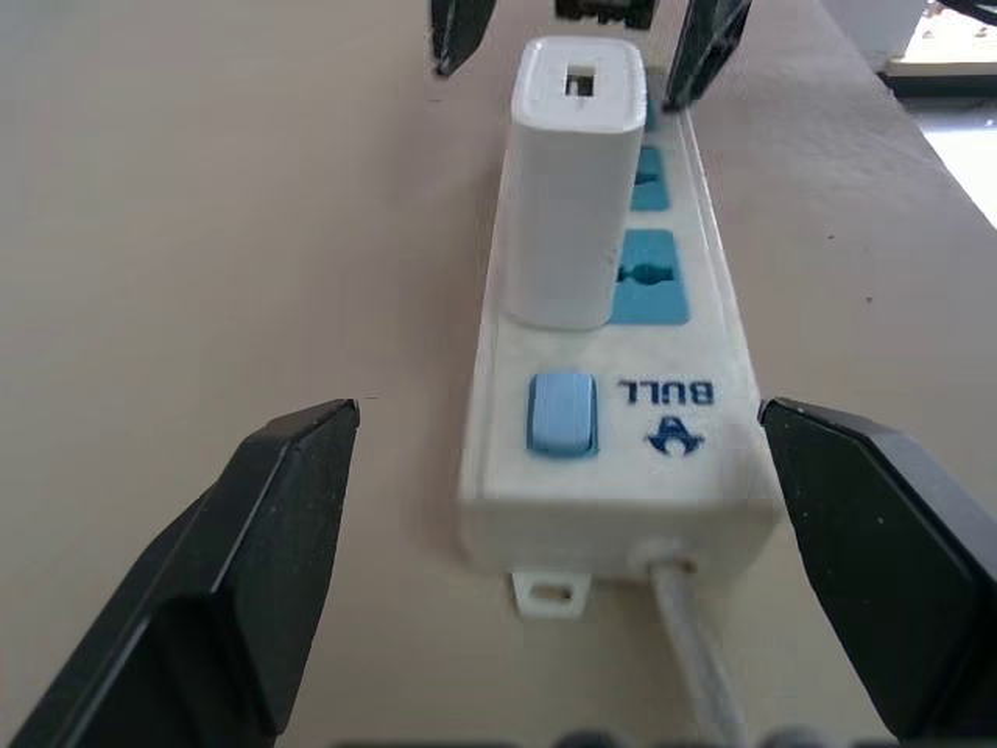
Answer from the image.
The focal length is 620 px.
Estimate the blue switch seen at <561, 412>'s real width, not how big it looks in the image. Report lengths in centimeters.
Roughly 1.2 centimeters
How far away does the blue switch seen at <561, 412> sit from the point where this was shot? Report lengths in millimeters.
Roughly 108 millimeters
